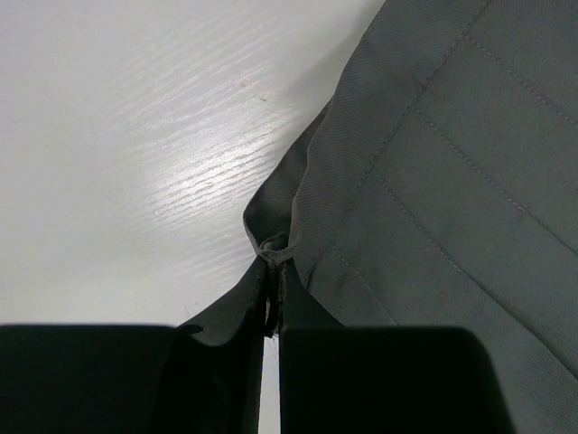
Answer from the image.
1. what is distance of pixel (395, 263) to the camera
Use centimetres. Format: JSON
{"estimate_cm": 19.8}
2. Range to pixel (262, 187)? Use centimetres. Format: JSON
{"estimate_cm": 19.3}
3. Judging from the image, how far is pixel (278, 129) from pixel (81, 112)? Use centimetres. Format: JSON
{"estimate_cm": 11.0}
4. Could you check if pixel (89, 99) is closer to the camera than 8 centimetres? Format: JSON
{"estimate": false}
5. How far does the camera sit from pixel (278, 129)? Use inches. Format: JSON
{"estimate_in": 7.5}
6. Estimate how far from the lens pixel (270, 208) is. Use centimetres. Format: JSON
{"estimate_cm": 18.9}
